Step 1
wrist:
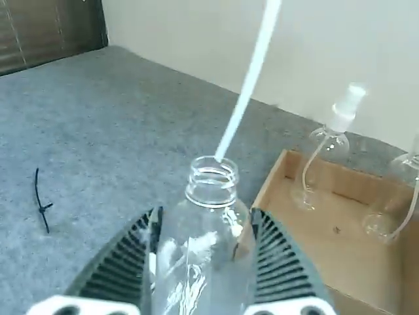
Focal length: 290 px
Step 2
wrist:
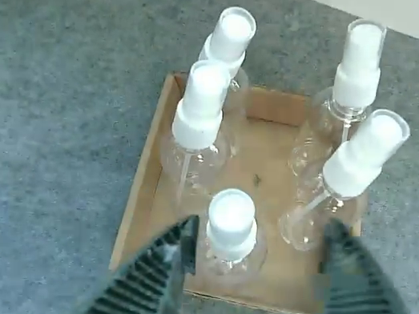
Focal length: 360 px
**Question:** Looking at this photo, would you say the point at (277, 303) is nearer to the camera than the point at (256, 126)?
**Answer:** yes

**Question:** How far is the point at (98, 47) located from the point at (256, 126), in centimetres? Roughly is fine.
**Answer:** about 17 cm

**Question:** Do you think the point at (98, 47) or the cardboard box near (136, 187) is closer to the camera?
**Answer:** the cardboard box near (136, 187)

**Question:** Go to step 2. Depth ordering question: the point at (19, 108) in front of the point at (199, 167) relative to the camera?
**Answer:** no

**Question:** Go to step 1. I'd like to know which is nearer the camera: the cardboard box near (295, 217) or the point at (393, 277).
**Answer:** the point at (393, 277)

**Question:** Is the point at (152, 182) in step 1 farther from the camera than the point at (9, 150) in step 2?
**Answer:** yes

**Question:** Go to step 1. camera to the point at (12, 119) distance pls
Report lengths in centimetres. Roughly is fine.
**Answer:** about 46 cm

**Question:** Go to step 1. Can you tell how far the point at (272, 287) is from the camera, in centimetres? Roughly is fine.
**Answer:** about 8 cm

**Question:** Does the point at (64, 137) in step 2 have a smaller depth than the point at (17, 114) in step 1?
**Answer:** yes

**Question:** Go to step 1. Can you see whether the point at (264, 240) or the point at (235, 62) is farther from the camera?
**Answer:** the point at (235, 62)

